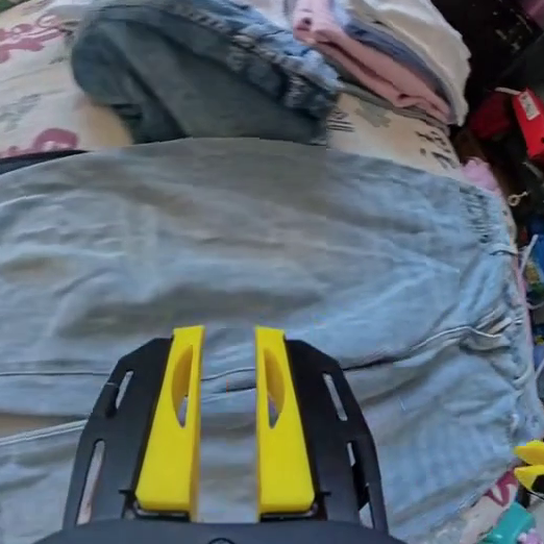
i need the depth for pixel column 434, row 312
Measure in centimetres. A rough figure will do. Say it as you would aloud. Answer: thirty-three centimetres
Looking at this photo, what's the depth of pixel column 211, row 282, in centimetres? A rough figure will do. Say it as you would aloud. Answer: twenty-nine centimetres
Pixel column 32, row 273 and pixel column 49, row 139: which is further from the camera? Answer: pixel column 49, row 139
